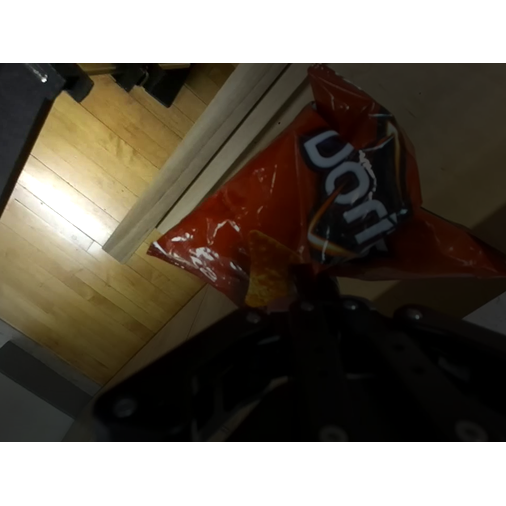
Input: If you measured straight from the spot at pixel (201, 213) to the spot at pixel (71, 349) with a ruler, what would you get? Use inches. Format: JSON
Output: {"answer_in": 68}
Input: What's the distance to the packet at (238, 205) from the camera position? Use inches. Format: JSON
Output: {"answer_in": 6}
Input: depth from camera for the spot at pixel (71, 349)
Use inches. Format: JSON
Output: {"answer_in": 65}
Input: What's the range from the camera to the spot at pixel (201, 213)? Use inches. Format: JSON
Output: {"answer_in": 7}
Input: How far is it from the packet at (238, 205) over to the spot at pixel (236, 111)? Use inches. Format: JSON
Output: {"answer_in": 3}
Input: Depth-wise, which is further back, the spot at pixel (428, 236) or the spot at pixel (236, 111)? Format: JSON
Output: {"answer": "spot at pixel (236, 111)"}
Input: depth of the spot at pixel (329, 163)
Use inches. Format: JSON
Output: {"answer_in": 6}
